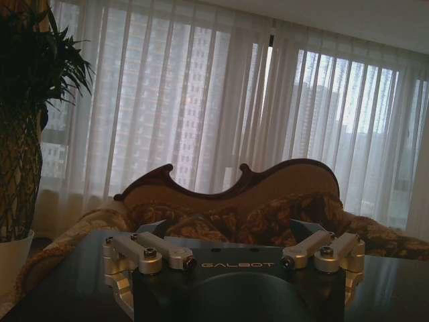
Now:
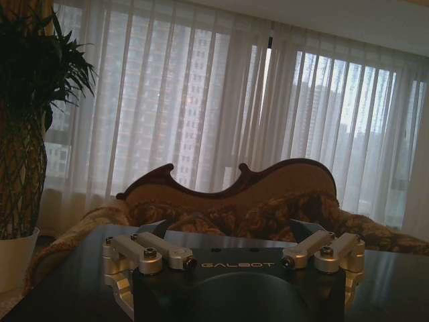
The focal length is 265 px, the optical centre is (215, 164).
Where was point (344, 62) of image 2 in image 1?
[347, 61]
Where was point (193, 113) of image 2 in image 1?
[193, 112]
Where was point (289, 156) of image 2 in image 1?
[290, 156]
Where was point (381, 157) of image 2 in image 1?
[384, 158]
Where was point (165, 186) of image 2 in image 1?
[164, 187]
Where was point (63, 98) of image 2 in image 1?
[59, 97]
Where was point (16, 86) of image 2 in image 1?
[10, 84]
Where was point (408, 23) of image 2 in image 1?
[413, 21]
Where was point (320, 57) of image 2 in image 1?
[322, 56]
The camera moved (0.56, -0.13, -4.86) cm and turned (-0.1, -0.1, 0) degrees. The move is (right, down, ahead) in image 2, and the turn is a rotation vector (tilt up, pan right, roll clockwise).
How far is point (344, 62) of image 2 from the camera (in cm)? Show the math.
In image 1: (347, 61)
Lens distortion: small
Without the rotation = (347, 61) rotated by (0.1, 0.1, 0) degrees = (348, 60)
Shift in x = 348 - 344 = 4 px, too small to triangulate
Depth by eye: about 273.2 cm
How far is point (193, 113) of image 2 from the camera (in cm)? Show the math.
In image 1: (193, 112)
Lens distortion: small
Without the rotation = (193, 112) rotated by (0.1, 0.1, 0) degrees = (193, 112)
Shift in y = 112 - 113 = -1 px, too small to triangulate
Depth by eye: about 250.6 cm
